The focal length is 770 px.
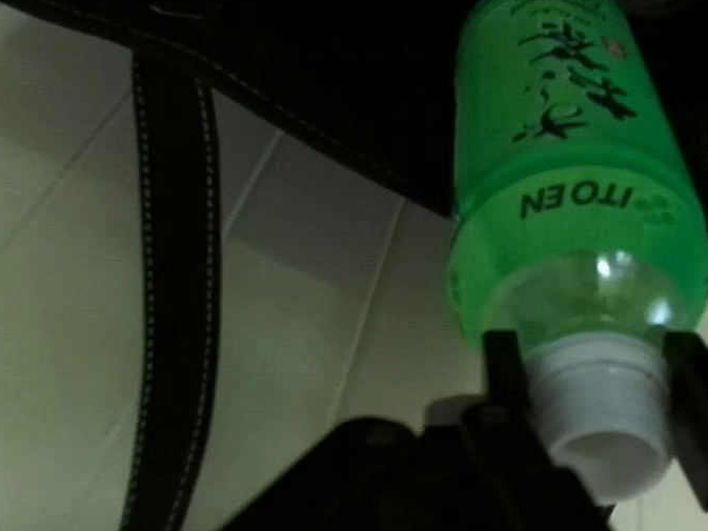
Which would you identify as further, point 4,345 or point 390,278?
point 390,278

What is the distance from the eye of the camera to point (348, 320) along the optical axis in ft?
1.36

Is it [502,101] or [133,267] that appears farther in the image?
[133,267]

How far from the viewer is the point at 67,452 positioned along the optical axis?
34.0cm

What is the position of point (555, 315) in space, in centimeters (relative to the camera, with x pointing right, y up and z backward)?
(4.2, -1.1, -15.8)

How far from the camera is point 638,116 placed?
0.609ft

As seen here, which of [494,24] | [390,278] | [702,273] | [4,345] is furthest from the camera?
[390,278]

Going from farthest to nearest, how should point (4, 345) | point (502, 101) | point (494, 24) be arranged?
point (4, 345), point (494, 24), point (502, 101)

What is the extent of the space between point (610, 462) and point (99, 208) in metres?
0.34

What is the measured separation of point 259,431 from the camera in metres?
0.36

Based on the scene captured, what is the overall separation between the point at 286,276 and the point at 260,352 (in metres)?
0.05

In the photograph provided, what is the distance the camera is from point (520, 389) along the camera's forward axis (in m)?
0.14

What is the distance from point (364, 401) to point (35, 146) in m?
0.22

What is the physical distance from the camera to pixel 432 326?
0.43m

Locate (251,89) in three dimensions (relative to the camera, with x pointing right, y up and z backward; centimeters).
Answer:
(-3.7, 6.5, -29.6)

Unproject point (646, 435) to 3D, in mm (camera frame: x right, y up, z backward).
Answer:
(53, -31, -133)

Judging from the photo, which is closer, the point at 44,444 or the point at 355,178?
the point at 44,444

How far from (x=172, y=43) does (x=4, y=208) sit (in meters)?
0.15

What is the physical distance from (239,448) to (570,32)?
0.766 ft

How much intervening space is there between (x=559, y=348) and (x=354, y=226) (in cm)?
31.3

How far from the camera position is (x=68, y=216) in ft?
1.34

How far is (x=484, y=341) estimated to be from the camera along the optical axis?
0.16 m

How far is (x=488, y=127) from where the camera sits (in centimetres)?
19.8
